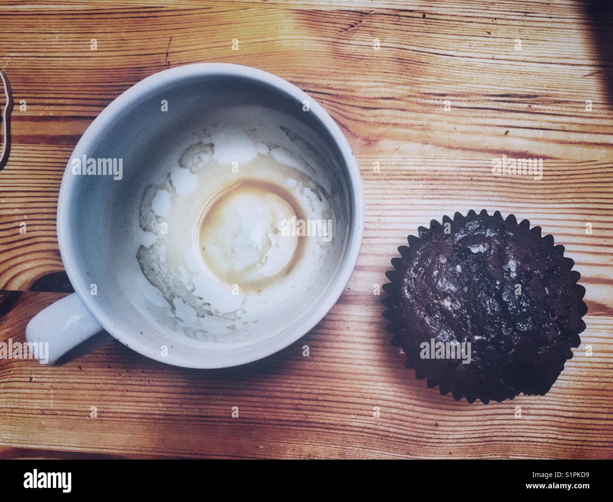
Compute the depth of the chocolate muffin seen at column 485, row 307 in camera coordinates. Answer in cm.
The range from the camera to the chocolate muffin seen at column 485, row 307 is 17.9 cm.

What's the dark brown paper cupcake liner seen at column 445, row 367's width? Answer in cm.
The breadth of the dark brown paper cupcake liner seen at column 445, row 367 is about 7.3 cm.

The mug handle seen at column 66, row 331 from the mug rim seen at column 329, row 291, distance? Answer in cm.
The segment joining the mug handle seen at column 66, row 331 and the mug rim seen at column 329, row 291 has a length of 8.0 cm.

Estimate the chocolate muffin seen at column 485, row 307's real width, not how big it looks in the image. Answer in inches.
A gripper closing on the chocolate muffin seen at column 485, row 307 needs an opening of about 2.8 in.

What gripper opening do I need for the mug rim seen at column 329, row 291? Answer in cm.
To grasp the mug rim seen at column 329, row 291, the gripper must open about 9.4 cm.

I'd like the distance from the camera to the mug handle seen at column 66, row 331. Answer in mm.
The mug handle seen at column 66, row 331 appears at a camera distance of 147 mm.

